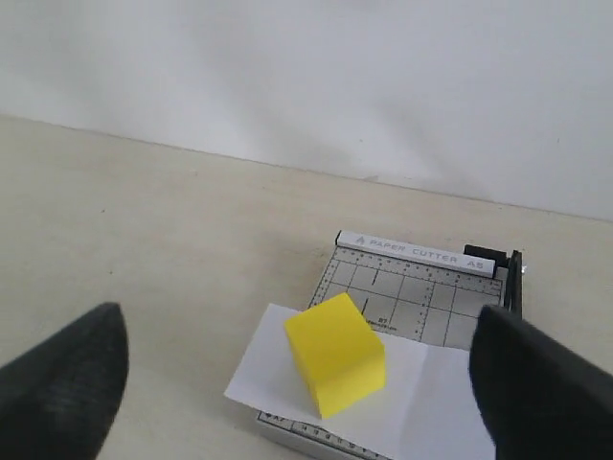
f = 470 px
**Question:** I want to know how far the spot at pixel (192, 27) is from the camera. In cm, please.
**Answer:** 62.0

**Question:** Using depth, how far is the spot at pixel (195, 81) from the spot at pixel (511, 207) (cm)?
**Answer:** 45.8

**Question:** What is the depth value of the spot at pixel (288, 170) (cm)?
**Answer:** 71.0

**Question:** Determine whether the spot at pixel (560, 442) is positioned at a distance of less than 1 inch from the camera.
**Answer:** Nope

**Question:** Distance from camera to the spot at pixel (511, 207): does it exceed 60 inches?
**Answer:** Nope

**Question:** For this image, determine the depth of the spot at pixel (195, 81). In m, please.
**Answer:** 0.683

